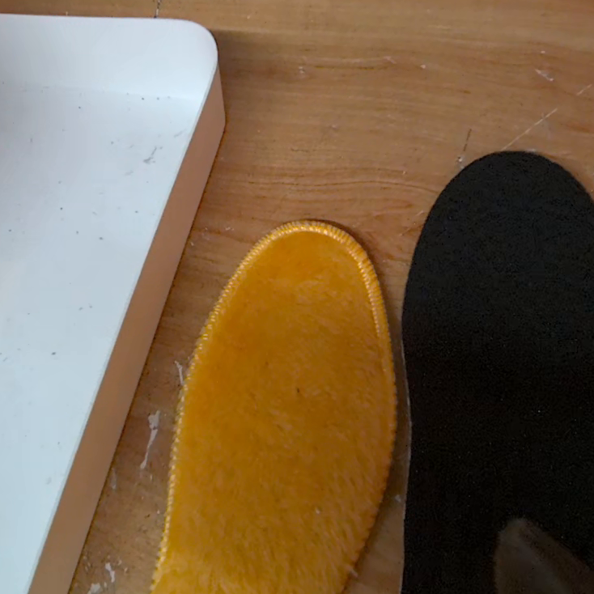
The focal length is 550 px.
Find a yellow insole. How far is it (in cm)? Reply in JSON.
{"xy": [286, 418], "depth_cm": 20.5}
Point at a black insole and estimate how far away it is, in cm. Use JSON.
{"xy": [530, 347], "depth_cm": 19.1}
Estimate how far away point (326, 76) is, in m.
0.270
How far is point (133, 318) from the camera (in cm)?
20.7
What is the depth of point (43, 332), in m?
0.243
